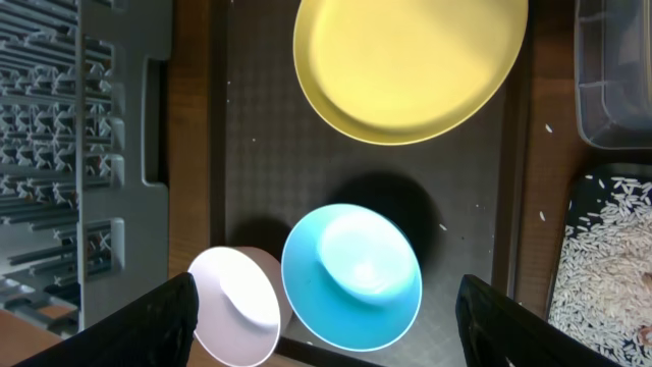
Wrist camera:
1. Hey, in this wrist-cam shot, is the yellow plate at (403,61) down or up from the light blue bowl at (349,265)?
Up.
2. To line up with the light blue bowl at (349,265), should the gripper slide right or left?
Right.
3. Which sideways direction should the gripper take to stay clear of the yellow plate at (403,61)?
Left.
